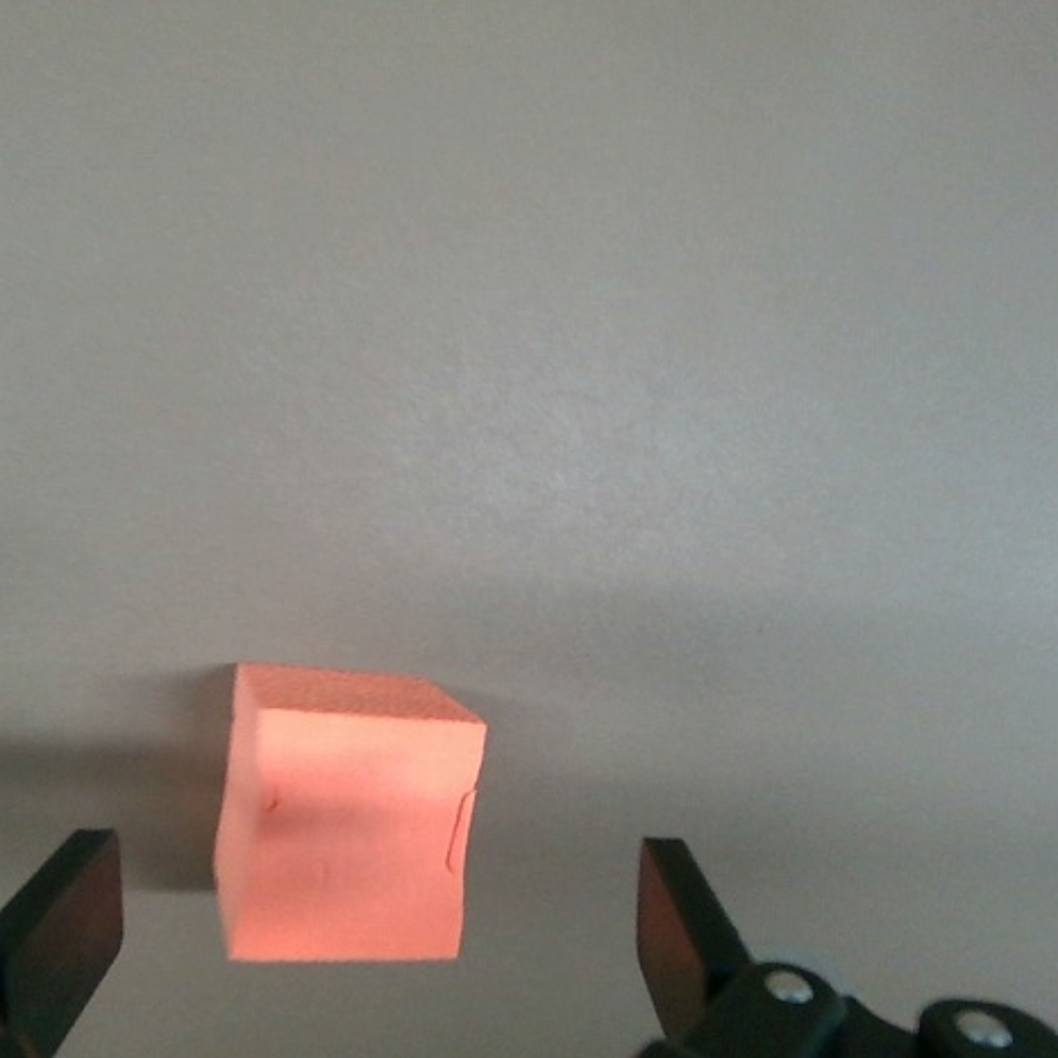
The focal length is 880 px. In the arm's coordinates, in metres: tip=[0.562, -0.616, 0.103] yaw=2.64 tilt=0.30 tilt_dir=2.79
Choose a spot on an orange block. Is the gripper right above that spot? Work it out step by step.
Orange block: at (350, 813)
Spot straight below the gripper: (335, 808)
Gap right in the image ~ 0.003 m
Gap up in the image ~ -0.002 m
Image right, in the arm's axes = (cos(yaw), sin(yaw)) = (cos(2.64), sin(2.64)) = (-0.877, 0.481)
Image up, in the arm's axes = (-sin(yaw), cos(yaw)) = (-0.481, -0.877)
Move = gap right * image right + gap up * image up = 0.003 * (-0.877, 0.481) + (-0.002) * (-0.481, -0.877) = (-0.002, 0.003) m
New position = tip + move = (0.562, -0.616) + (-0.002, 0.003) = (0.560, -0.613) m
Distance to move = sqrt((-0.002)**2 + 0.003**2) = 0.004 m
Lined up (within 0.02 m)? 0.004 < 0.02, so yes
